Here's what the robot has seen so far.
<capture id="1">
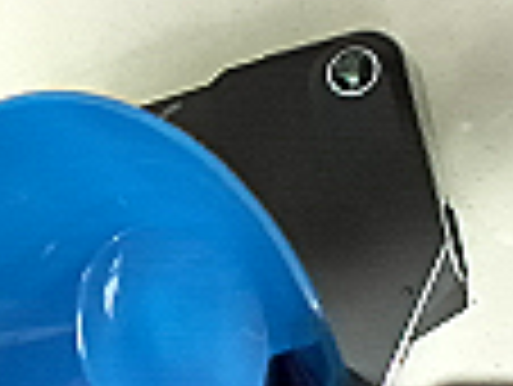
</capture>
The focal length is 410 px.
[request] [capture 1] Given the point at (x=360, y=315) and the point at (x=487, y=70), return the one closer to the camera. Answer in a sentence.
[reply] Measured from the camera, the closer of the point at (x=360, y=315) and the point at (x=487, y=70) is the point at (x=360, y=315).
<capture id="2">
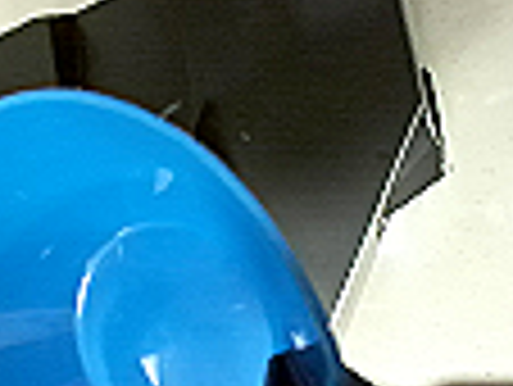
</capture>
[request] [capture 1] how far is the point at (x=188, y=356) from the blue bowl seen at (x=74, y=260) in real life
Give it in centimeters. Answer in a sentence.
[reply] As the crow flies, the blue bowl seen at (x=74, y=260) to the point at (x=188, y=356) is 7.0 centimeters.
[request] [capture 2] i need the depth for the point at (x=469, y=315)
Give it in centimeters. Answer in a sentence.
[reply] The camera's distance to the point at (x=469, y=315) comes out to 66.5 centimeters.
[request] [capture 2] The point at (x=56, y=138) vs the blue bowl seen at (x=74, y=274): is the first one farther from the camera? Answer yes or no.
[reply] No.
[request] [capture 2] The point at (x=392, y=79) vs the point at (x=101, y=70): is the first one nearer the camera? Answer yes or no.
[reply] Yes.
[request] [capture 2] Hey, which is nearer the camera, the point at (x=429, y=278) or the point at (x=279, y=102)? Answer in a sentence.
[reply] From the camera's viewpoint, the closer of the point at (x=429, y=278) and the point at (x=279, y=102) is the point at (x=279, y=102).
